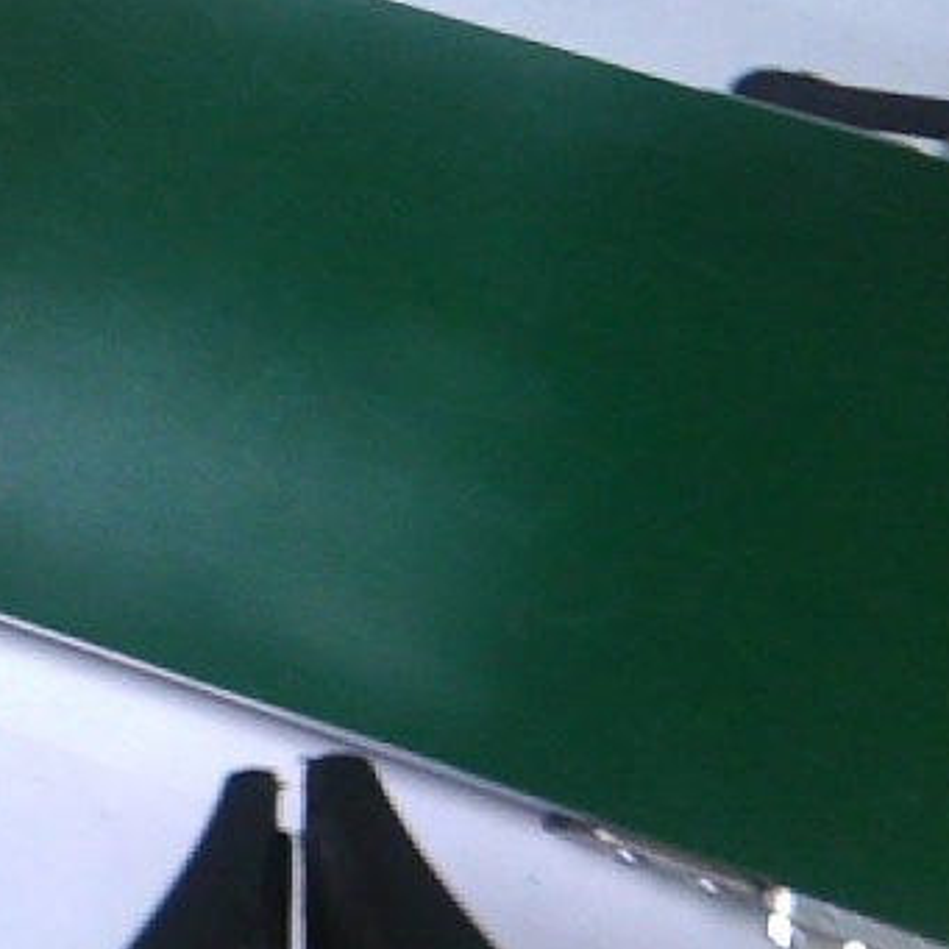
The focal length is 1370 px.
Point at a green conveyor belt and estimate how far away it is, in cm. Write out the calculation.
Location: (694, 466)
Endpoints: (215, 682), (427, 16)
Size in pixels = √((427 - 215)² + (682 - 16)²) = 699 px
Actual size ≈ 14.7 cm
Distance = focal length × actual size / size in pixels = 1370 × 14.7 / 699 = 28.8 cm
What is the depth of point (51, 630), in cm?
26.8
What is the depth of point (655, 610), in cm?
26.7
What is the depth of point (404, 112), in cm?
28.8
